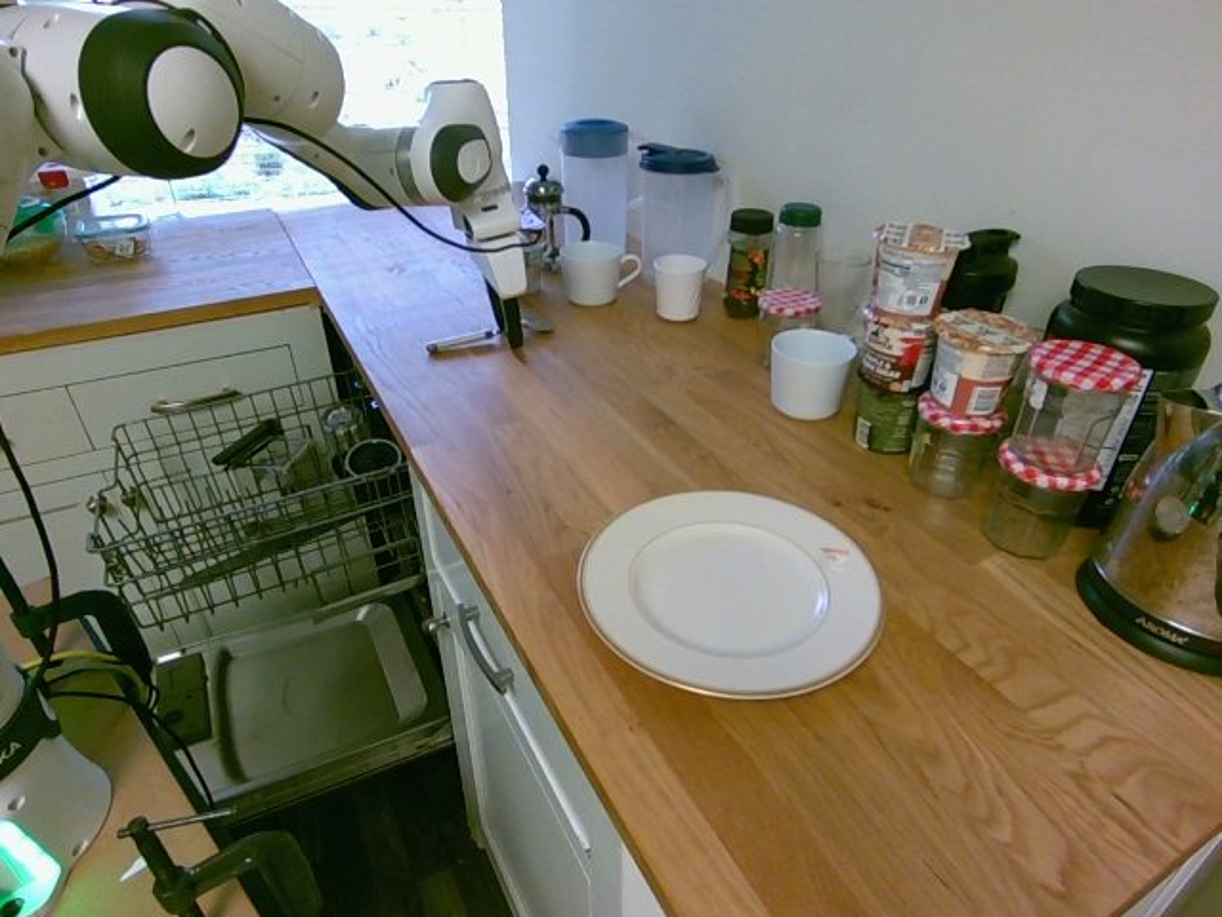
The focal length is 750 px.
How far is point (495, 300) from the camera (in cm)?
111.3
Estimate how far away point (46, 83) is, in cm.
48.6
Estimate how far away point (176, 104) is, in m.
0.487
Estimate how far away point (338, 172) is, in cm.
86.3
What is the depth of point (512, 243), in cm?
94.8
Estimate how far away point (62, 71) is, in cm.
48.0
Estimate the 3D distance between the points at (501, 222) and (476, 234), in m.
0.034
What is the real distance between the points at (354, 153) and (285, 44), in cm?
26.4
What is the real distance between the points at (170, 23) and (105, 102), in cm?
6.8
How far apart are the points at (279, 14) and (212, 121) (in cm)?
16.0
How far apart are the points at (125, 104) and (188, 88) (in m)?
0.039
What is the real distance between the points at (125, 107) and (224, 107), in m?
0.062
